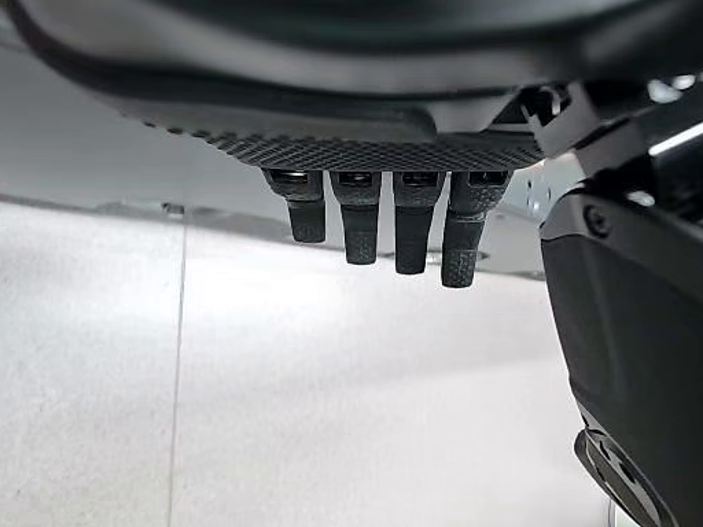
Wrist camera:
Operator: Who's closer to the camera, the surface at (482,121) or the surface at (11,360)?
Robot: the surface at (482,121)
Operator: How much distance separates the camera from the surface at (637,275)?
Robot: 0.059 m
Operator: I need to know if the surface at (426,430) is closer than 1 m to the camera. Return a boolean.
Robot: true
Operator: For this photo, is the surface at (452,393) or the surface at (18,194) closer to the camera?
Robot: the surface at (18,194)
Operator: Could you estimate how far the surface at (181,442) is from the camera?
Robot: 0.544 m
